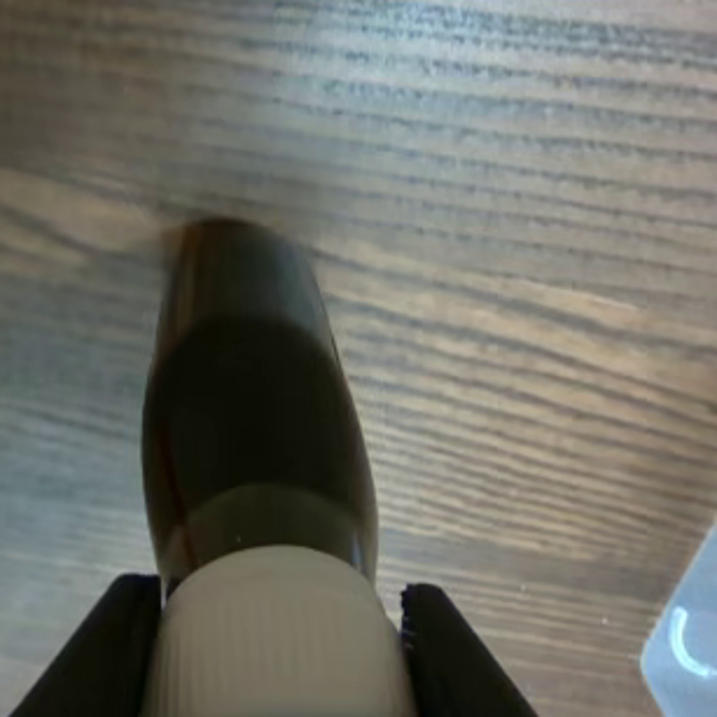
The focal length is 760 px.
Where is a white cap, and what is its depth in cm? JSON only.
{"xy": [276, 648], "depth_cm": 7.2}
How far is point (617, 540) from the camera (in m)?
0.206
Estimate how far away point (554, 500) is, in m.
0.198
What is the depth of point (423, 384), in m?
0.181
